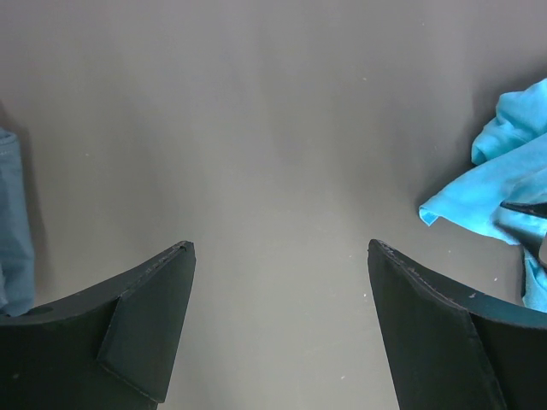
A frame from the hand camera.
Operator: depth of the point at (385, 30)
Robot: About 30.8 cm.
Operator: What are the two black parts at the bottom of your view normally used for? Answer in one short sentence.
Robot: They are used for gripping and holding objects.
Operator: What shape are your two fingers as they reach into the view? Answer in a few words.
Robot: Wedge-like, tapering to the tips
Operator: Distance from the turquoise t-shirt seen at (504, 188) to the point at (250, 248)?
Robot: About 23.4 cm.
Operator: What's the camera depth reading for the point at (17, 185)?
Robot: About 25.9 cm.
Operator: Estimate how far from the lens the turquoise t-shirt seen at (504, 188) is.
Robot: About 28.9 cm.
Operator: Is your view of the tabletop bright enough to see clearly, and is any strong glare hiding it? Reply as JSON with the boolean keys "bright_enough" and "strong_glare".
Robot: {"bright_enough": true, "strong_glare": false}
